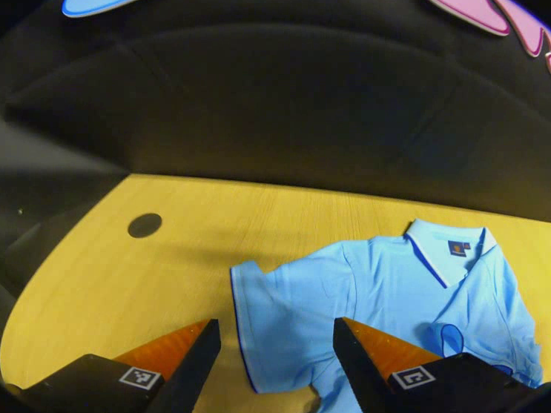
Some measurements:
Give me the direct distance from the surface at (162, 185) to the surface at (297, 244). Around 24.8 cm
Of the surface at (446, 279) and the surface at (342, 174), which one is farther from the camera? The surface at (342, 174)
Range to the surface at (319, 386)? Around 13.8 cm
